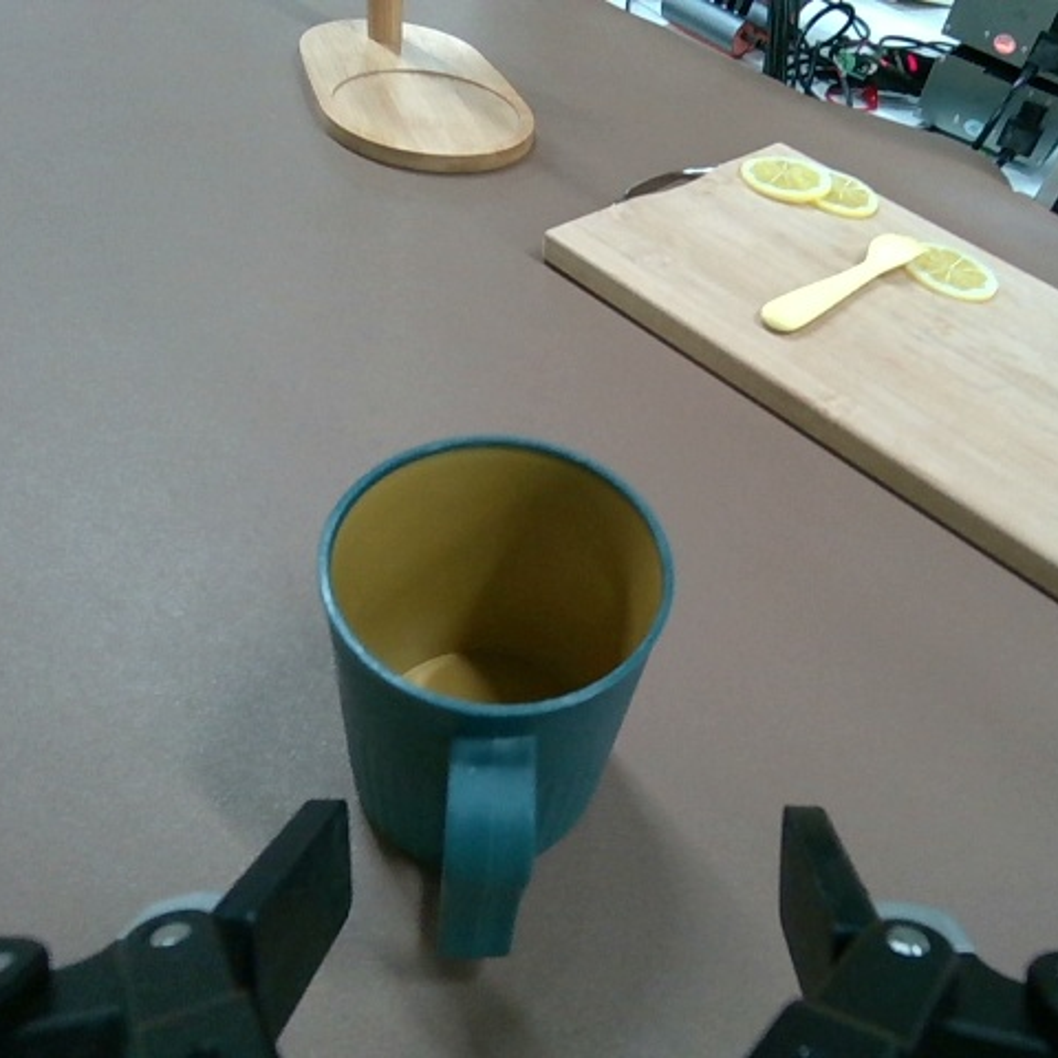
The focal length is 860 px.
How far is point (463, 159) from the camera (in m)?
0.516
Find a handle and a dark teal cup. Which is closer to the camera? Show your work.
Handle: at (488, 858), depth: about 17.1 cm
Dark teal cup: at (497, 578), depth: about 26.4 cm
Compare the depths: 17.1 < 26.4
Answer: handle
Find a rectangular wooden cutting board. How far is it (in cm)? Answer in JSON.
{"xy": [1037, 424], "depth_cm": 42.0}
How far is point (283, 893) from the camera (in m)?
0.123
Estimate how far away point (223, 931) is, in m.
0.113
